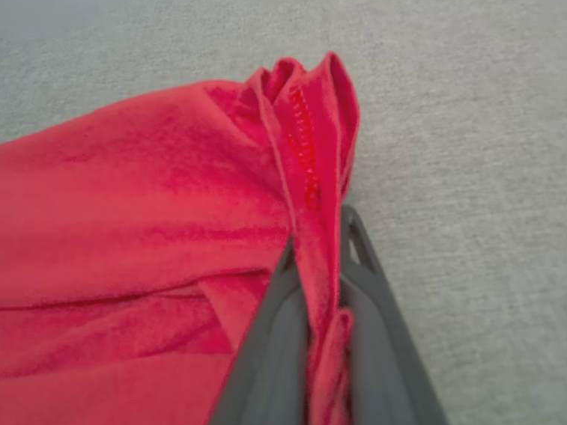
(1) Depth estimate for the spot at pixel (x=102, y=167), please.
1: 5.8 inches
2: 11.4 inches
Solution: 1: 5.8 inches
(2) Depth estimate for the spot at pixel (x=517, y=118), please.
1: 12.1 inches
2: 5.3 inches
3: 3.5 inches
4: 8.0 inches
Solution: 2: 5.3 inches
(3) Depth estimate for the spot at pixel (x=6, y=141), please.
1: 10.8 inches
2: 7.1 inches
Solution: 2: 7.1 inches
